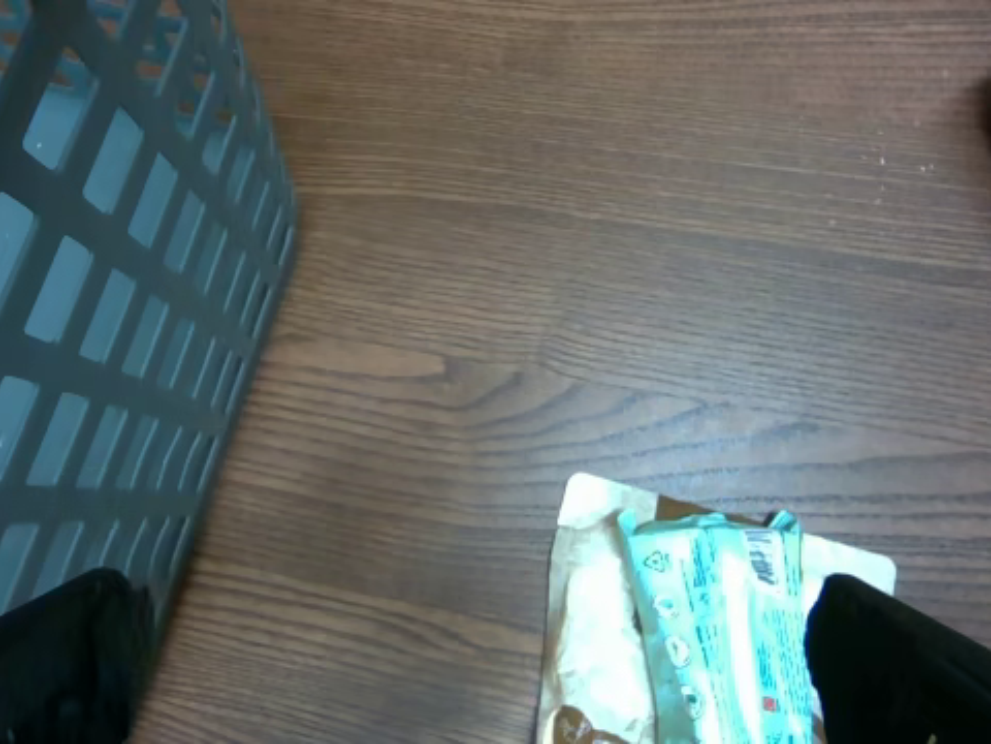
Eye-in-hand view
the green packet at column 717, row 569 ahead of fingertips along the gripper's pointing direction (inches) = 5.8
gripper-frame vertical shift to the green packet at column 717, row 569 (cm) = down: 12.8
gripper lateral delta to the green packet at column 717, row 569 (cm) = right: 10.9
